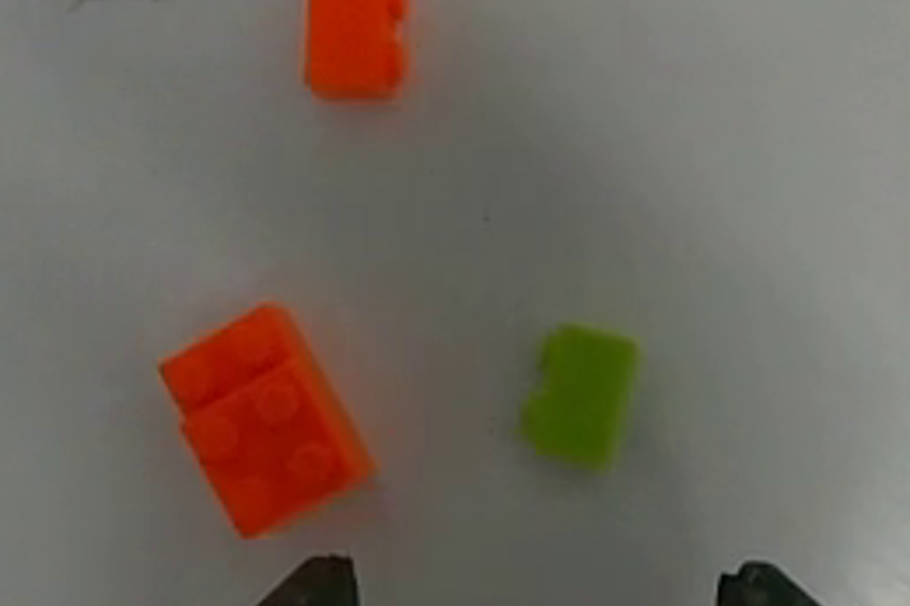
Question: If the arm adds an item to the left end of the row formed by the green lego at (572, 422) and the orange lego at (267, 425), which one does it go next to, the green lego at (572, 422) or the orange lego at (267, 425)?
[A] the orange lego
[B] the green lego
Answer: [A]

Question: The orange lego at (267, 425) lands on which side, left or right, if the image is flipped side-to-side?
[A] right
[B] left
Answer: [A]

